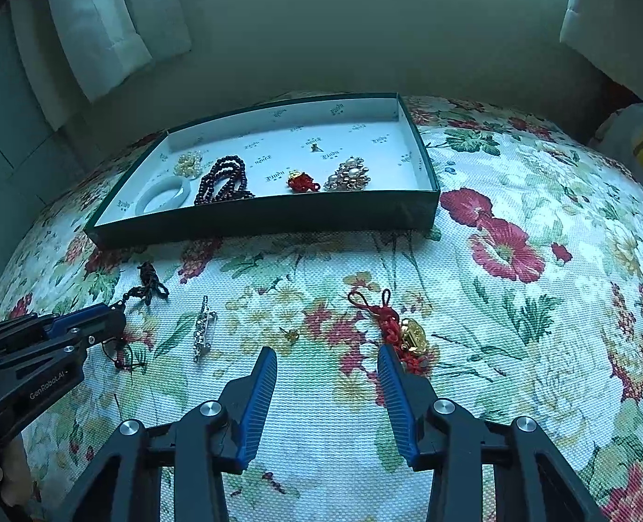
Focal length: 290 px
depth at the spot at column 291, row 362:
0.15 m
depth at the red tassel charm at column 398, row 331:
0.14 m
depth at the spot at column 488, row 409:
0.11 m
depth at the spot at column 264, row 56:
0.45 m
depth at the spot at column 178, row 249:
0.22 m
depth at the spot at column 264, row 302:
0.18 m
